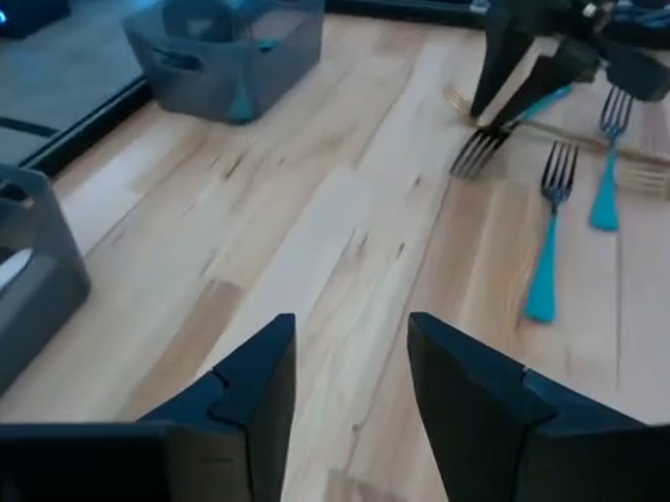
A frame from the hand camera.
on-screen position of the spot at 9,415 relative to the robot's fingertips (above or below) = below
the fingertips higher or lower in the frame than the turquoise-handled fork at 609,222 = lower
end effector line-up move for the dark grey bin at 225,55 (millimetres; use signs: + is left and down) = 86, -85
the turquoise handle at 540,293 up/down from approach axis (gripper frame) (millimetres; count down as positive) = 64
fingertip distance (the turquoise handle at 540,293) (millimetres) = 220
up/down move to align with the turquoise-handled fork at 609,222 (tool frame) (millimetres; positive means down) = 33
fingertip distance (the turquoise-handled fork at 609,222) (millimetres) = 299
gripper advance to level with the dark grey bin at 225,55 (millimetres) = 327
